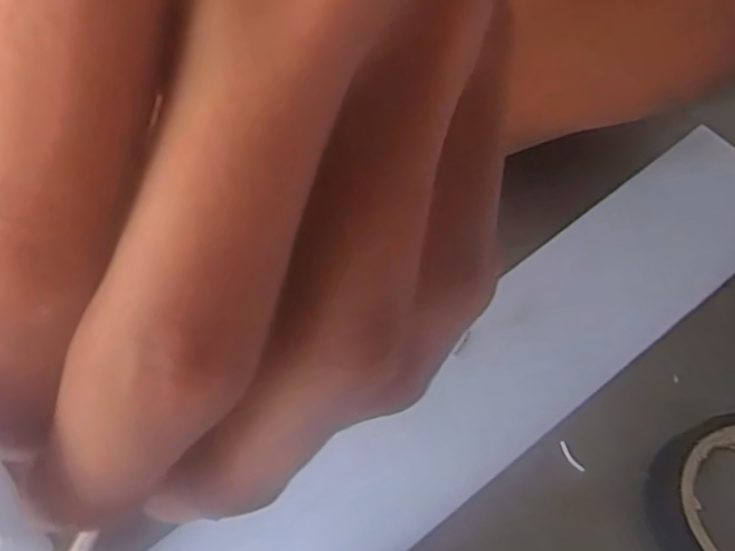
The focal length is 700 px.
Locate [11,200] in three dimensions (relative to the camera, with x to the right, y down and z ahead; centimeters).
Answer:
(-3.4, -0.7, 6.3)

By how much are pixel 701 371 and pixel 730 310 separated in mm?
27

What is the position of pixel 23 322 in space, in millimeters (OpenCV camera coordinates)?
(-36, 5, 69)

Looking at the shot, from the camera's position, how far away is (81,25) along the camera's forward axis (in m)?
0.06

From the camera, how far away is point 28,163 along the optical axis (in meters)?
0.06

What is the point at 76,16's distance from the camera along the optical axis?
0.06m

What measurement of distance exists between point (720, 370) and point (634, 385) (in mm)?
30

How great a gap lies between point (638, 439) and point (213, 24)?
224mm

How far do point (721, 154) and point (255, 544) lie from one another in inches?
9.08

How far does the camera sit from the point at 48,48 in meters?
0.06

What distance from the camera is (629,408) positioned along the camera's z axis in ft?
0.82

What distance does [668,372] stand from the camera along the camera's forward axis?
25.7 cm

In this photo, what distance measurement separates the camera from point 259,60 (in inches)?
2.47

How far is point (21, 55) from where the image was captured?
59 mm

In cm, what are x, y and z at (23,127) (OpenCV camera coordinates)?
(-3.2, -1.4, 6.1)

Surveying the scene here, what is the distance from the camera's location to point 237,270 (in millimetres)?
68

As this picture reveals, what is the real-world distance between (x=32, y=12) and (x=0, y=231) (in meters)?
0.02
